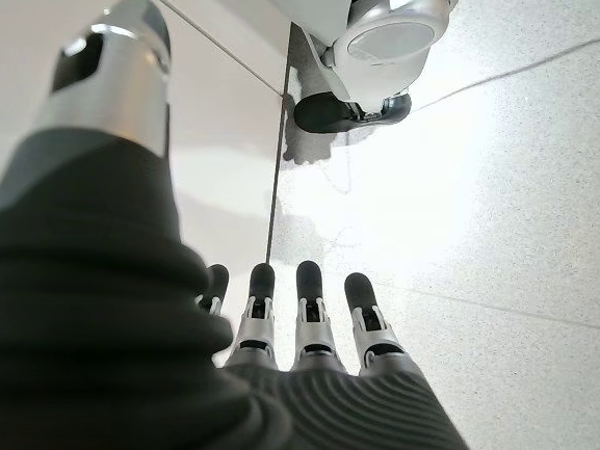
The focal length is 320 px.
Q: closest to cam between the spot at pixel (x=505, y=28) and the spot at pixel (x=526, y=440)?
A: The spot at pixel (x=505, y=28)
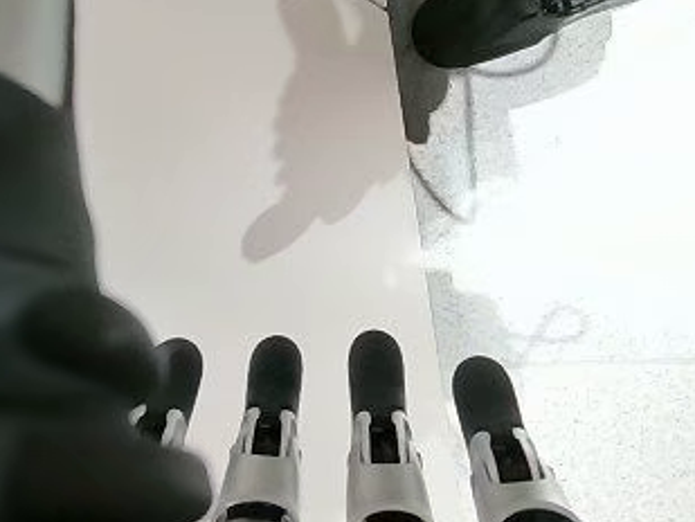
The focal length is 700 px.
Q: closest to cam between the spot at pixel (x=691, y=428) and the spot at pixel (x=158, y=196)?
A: The spot at pixel (x=158, y=196)
